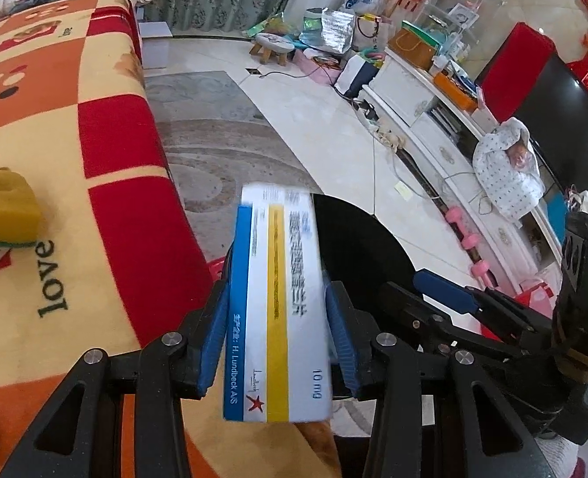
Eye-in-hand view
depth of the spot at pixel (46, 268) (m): 0.13
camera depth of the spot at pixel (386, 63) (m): 1.30
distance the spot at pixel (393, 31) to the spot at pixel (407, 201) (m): 1.26
